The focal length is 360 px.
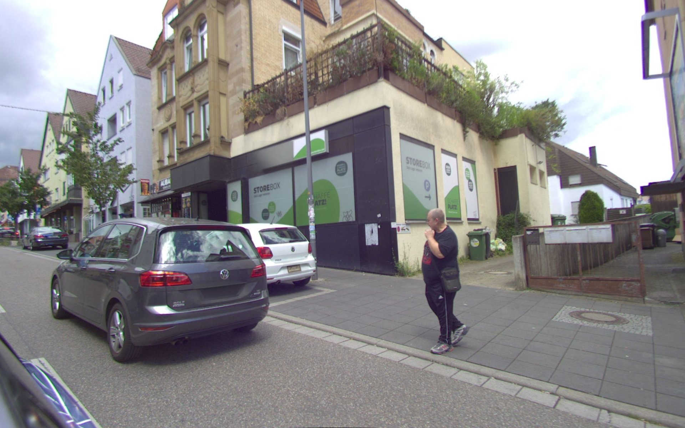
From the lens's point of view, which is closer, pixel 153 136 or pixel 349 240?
pixel 349 240

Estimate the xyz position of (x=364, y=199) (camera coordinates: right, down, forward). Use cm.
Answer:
(79, -38, 1030)

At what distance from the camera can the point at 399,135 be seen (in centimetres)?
1047

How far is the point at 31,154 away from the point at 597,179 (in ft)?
245

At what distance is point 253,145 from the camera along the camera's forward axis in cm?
1412

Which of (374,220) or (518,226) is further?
(518,226)

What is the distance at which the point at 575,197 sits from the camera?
1387 inches

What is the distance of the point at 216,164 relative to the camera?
14.6 metres

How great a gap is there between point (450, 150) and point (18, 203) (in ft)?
120

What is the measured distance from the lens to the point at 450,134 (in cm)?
1345

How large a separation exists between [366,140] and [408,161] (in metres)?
1.56

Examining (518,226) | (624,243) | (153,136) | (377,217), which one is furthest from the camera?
(153,136)

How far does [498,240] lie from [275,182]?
32.5 ft

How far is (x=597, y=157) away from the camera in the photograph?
40.0 meters

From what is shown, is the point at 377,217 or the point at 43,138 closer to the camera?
the point at 377,217

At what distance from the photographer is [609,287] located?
686 cm

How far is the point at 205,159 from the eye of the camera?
14.5 m

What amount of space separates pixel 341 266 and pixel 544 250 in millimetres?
5401

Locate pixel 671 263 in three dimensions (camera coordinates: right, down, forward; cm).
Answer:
(1086, 159, 1155)

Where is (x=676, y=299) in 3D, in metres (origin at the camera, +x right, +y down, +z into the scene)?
(6.39, 1.59, 6.70)

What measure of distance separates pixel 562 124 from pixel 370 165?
1442 cm

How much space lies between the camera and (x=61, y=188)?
36.2m

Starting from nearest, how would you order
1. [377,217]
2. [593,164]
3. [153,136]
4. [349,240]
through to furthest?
[377,217] < [349,240] < [153,136] < [593,164]
